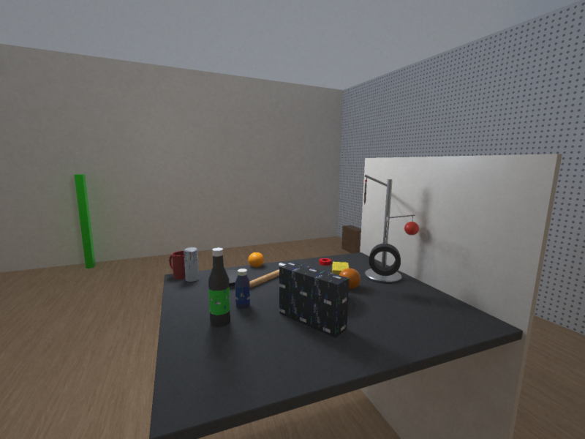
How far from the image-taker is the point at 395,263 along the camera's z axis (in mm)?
1081

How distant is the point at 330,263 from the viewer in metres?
1.43

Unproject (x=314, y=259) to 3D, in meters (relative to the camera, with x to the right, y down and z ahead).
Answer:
(0.114, 0.203, 1.512)

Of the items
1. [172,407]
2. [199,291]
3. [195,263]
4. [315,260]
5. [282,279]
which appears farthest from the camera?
[315,260]

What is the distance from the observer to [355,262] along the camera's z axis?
4.836 feet

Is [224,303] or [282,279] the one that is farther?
[282,279]

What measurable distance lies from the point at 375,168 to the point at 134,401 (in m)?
1.80

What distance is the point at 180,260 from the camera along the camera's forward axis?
1.22m

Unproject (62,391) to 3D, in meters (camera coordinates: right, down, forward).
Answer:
(-1.307, 0.979, 1.685)

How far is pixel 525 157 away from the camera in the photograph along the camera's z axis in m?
0.85

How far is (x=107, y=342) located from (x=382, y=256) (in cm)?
208.0

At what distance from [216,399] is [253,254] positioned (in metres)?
0.79

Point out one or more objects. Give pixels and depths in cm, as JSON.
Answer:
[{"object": "mug", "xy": [178, 265], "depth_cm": 122.2}, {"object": "bottle", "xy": [242, 290], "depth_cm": 97.7}]

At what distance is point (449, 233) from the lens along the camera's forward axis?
110.0cm

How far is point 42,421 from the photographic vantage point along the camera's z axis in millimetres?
1490

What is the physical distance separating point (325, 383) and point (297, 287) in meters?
0.29

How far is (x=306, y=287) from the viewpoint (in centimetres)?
87.2

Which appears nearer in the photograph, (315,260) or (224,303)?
(224,303)
